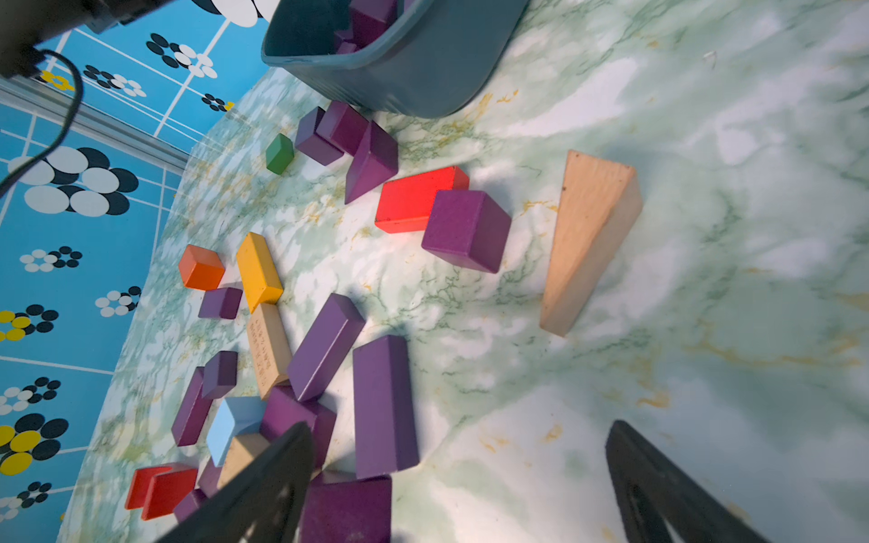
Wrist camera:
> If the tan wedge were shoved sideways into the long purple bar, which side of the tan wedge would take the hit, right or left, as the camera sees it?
Left.
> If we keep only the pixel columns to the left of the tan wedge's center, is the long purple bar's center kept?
Yes.
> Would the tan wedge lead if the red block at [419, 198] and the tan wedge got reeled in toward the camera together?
Yes.
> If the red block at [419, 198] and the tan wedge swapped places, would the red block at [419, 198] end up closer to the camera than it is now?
Yes.
